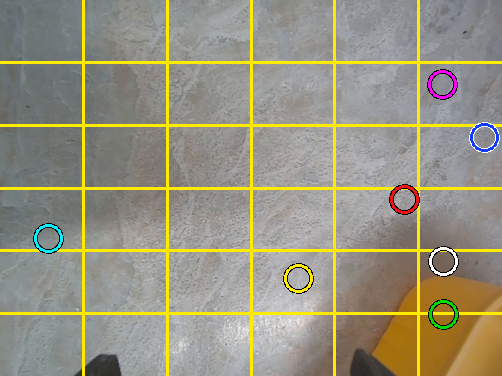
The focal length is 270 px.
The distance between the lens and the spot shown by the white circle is 0.231m.
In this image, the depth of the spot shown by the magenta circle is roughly 0.229m.
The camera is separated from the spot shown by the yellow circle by 0.200m.
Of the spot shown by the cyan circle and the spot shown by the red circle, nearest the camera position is the spot shown by the cyan circle.
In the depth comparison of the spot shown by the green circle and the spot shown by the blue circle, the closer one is the spot shown by the green circle.
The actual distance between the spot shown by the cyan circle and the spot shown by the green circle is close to 0.266m.
